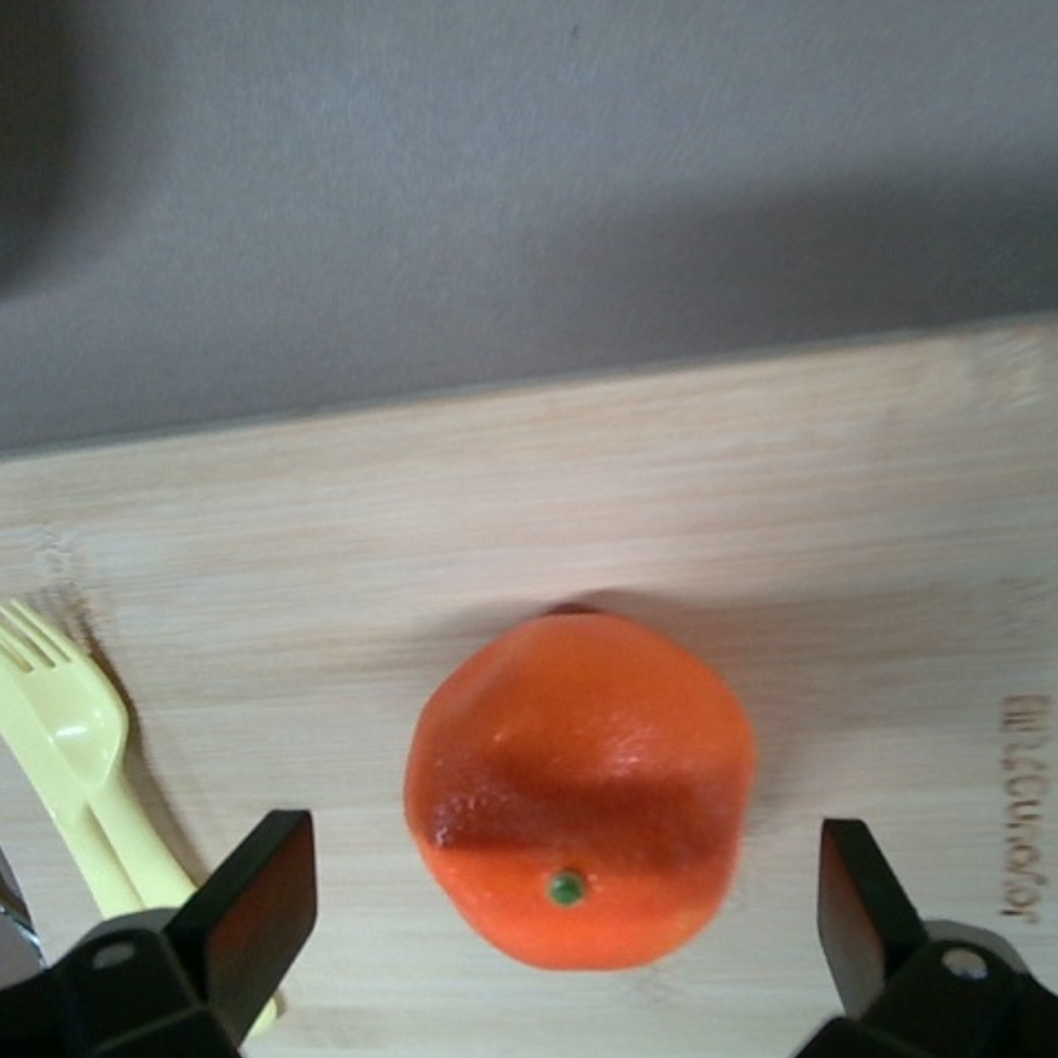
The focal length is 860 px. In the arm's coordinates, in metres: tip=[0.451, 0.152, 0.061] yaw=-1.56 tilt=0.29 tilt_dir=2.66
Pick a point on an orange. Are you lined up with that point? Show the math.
Orange: pixel (578, 784)
Going straight down, the gripper lands at: (568, 865)
Error right in the image ≈ 0.002 m
Error up in the image ≈ 0.017 m
Image right, in the arm's axes = (cos(yaw), sin(yaw)) = (cos(-1.56), sin(-1.56)) = (0.011, -1.000)
Image up, in the arm's axes = (-sin(yaw), cos(yaw)) = (1.000, 0.011)
Move = error right * image right + error up * image up = 0.002 * (0.011, -1.000) + 0.017 * (1.000, 0.011) = (0.017, -0.002) m
Target = tip + move = (0.451, 0.152) + (0.017, -0.002) = (0.468, 0.150) m
Distance to move = sqrt(0.017^2 + (-0.002)^2) = 0.017 m
Lined up (within 0.02 m)? 0.017 < 0.02, so yes
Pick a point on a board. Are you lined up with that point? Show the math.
Board: pixel (897, 532)
Going straight down, the gripper lands at: (568, 865)
Error right in the image ≈ 0.066 m
Error up in the image ≈ 0.050 m
Image right, in the arm's axes = (cos(yaw), sin(yaw)) = (cos(-1.56), sin(-1.56)) = (0.011, -1.000)
Image up, in the arm's axes = (-sin(yaw), cos(yaw)) = (1.000, 0.011)
Move = error right * image right + error up * image up = 0.066 * (0.011, -1.000) + 0.050 * (1.000, 0.011) = (0.051, -0.065) m
Target = tip + move = (0.451, 0.152) + (0.051, -0.065) = (0.502, 0.087) m
Distance to move = sqrt(0.051^2 + (-0.065)^2) = 0.083 m
Lined up (within 0.02 m)? 0.083 >= 0.02, so no
